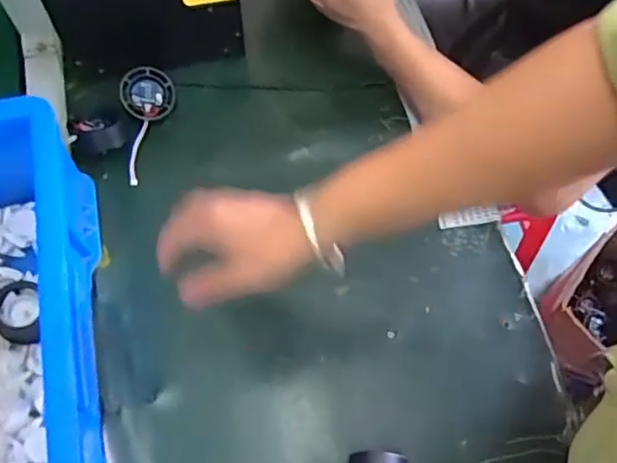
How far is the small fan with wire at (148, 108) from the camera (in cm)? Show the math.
Edge pixels: (125, 74), (137, 186)
Actual span: about 11.6 cm
Apparent span = sqrt((137 - 125)^2 + (186 - 74)^2) = 113 px
Focal length: about 600 px
Distance = focal length * actual span / apparent span = 600 * 11.6 / 113 = 61.6 cm
